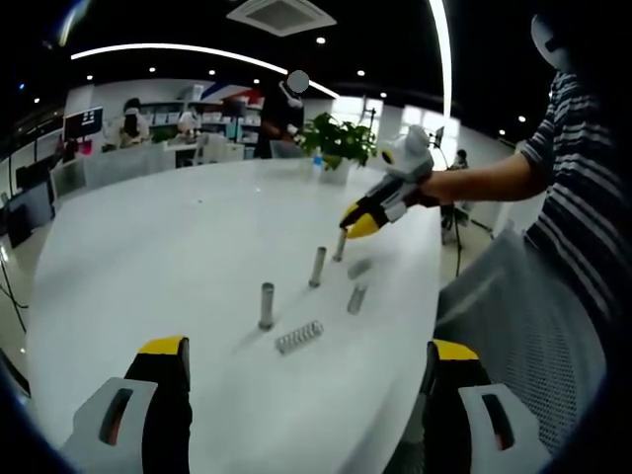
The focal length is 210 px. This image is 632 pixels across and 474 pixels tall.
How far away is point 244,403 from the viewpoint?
0.132 meters

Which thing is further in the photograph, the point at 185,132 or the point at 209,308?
the point at 185,132

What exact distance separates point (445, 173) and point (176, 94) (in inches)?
203.22

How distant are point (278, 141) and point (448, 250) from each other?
7.959ft

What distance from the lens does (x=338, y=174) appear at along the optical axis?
910 mm

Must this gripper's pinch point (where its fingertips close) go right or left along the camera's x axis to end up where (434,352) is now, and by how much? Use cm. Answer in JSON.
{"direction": "right", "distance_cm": 5.8}

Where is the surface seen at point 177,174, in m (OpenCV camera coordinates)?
(-0.629, -0.324, 0.783)

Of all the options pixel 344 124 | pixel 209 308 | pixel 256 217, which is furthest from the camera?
pixel 344 124

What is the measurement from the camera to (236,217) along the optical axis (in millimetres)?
448

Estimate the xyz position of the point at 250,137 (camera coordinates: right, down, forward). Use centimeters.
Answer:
(-134.8, -228.7, 394.2)

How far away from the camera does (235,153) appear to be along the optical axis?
2748 millimetres

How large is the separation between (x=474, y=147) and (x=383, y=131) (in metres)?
2.155

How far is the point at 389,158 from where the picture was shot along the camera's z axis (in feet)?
0.916

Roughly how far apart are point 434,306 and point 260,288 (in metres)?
0.261

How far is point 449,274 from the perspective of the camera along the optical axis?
1.849 metres

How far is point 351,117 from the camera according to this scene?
4.415 meters

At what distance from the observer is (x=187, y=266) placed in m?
0.273

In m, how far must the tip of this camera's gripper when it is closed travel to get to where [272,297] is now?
0.087

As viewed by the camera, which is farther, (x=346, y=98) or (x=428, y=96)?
(x=346, y=98)

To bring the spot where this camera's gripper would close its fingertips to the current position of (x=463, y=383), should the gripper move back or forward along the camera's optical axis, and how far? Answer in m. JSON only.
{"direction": "back", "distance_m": 0.062}

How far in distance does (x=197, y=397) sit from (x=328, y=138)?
3.216ft

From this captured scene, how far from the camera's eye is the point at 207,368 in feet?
0.497

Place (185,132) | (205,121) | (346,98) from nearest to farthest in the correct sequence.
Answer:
1. (185,132)
2. (205,121)
3. (346,98)

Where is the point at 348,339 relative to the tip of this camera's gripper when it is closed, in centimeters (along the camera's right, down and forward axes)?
(3.5, 4.7, 9.9)

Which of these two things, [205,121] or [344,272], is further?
[205,121]

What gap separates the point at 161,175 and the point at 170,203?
0.471m

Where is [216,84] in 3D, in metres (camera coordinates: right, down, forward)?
(-2.257, -3.745, 3.447)
